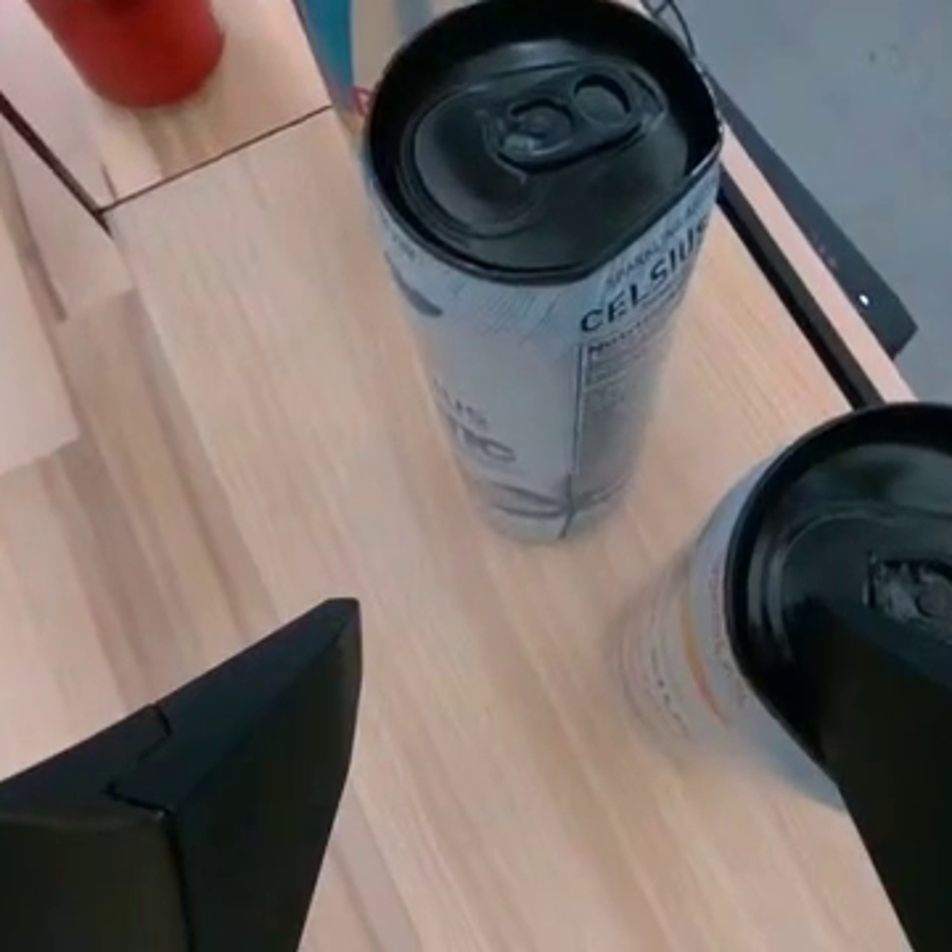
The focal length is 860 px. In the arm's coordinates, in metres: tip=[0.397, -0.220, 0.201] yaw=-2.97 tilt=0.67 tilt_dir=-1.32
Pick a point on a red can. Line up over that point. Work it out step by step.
Red can: pixel (144, 43)
Where the gripper would land: (580, 699)
Error right in the picture ≈ -0.168 m
Error up in the picture ≈ 0.249 m
Picture right, in the arm's axes = (cos(yaw), sin(yaw)) = (cos(-2.97), sin(-2.97)) = (-0.985, -0.171)
Picture up, in the arm's axes = (-sin(yaw), cos(yaw)) = (0.171, -0.985)
Move = error right × picture right + error up × picture up = -0.168 × (-0.985, -0.171) + 0.249 × (0.171, -0.985) = (0.208, -0.217) m
Goal = tip + move = (0.397, -0.220) + (0.208, -0.217) = (0.605, -0.437) m
Length of the move = √(0.208² + (-0.217)²) = 0.301 m
Lined up already (within 0.02 m)? 0.301 ≥ 0.02, so no
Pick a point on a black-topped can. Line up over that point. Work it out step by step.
Black-topped can: pixel (546, 133)
Where the gripper would land: (580, 699)
Error right in the picture ≈ -0.007 m
Error up in the picture ≈ 0.077 m
Picture right, in the arm's axes = (cos(yaw), sin(yaw)) = (cos(-2.97), sin(-2.97)) = (-0.985, -0.171)
Picture up, in the arm's axes = (-sin(yaw), cos(yaw)) = (0.171, -0.985)
Move = error right × picture right + error up × picture up = -0.007 × (-0.985, -0.171) + 0.077 × (0.171, -0.985) = (0.020, -0.075) m
Goal = tip + move = (0.397, -0.220) + (0.020, -0.075) = (0.417, -0.295) m
Length of the move = √(0.020² + (-0.075)²) = 0.078 m
Lined up already (within 0.02 m)? 0.078 ≥ 0.02, so no
